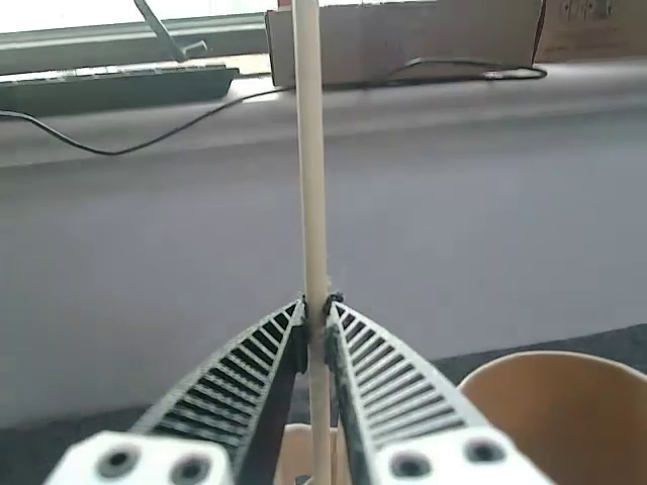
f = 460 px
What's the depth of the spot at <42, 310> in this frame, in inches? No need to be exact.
15 inches
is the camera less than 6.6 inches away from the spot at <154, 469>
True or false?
true
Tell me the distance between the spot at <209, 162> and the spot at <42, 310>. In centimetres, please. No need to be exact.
19 centimetres
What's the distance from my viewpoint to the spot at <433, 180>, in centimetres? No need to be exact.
37 centimetres
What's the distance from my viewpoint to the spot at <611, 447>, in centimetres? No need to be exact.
17 centimetres
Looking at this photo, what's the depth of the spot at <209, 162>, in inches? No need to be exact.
13 inches
